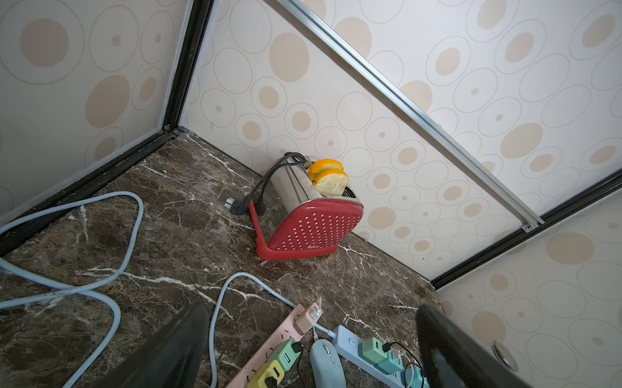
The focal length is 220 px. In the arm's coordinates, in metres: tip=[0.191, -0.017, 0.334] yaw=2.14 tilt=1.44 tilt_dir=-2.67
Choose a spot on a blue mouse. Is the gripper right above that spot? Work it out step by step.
Blue mouse: at (327, 367)
Going straight down, the gripper lands: below the image
Gap right in the image ≈ 0.249 m
Gap up in the image ≈ 0.100 m
Image right, in the arm's axes = (cos(yaw), sin(yaw)) = (cos(2.14), sin(2.14)) = (-0.539, 0.842)
Image up, in the arm's axes = (-sin(yaw), cos(yaw)) = (-0.842, -0.539)
Move = gap right * image right + gap up * image up = 0.249 * (-0.539, 0.842) + 0.100 * (-0.842, -0.539) = (-0.218, 0.156) m
Target = tip + move = (0.191, -0.017) + (-0.218, 0.156) = (-0.027, 0.139) m
Length of the move = sqrt((-0.218)^2 + 0.156^2) = 0.268 m
Lined up (within 0.02 m)? 0.268 >= 0.02, so no
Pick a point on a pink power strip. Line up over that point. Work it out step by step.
Pink power strip: at (279, 334)
Going straight down, the gripper lands: below the image
Gap right in the image ≈ 0.147 m
Gap up in the image ≈ 0.130 m
Image right, in the arm's axes = (cos(yaw), sin(yaw)) = (cos(2.14), sin(2.14)) = (-0.539, 0.842)
Image up, in the arm's axes = (-sin(yaw), cos(yaw)) = (-0.842, -0.539)
Move = gap right * image right + gap up * image up = 0.147 * (-0.539, 0.842) + 0.130 * (-0.842, -0.539) = (-0.189, 0.054) m
Target = tip + move = (0.191, -0.017) + (-0.189, 0.054) = (0.002, 0.037) m
Length of the move = sqrt((-0.189)^2 + 0.054^2) = 0.197 m
Lined up before the move (within 0.02 m)? 0.197 >= 0.02, so no
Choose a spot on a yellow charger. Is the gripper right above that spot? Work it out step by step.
Yellow charger: at (270, 369)
Going straight down, the gripper lands: below the image
Gap right in the image ≈ 0.114 m
Gap up in the image ≈ 0.063 m
Image right, in the arm's axes = (cos(yaw), sin(yaw)) = (cos(2.14), sin(2.14)) = (-0.539, 0.842)
Image up, in the arm's axes = (-sin(yaw), cos(yaw)) = (-0.842, -0.539)
Move = gap right * image right + gap up * image up = 0.114 * (-0.539, 0.842) + 0.063 * (-0.842, -0.539) = (-0.114, 0.062) m
Target = tip + move = (0.191, -0.017) + (-0.114, 0.062) = (0.077, 0.045) m
Length of the move = sqrt((-0.114)^2 + 0.062^2) = 0.130 m
Lined up (within 0.02 m)? 0.130 >= 0.02, so no
